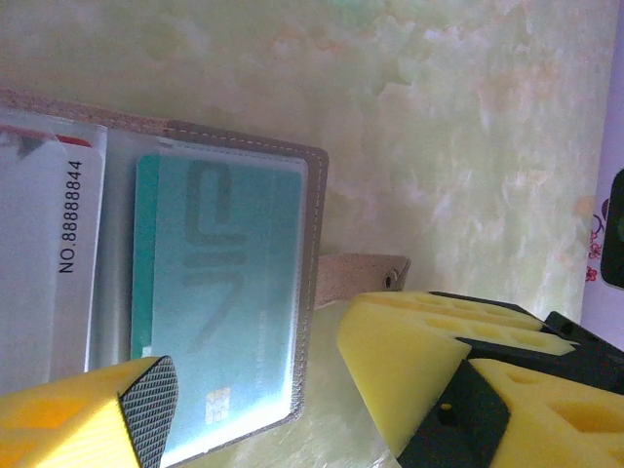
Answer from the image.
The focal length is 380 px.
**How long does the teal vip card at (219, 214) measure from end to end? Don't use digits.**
Ten centimetres

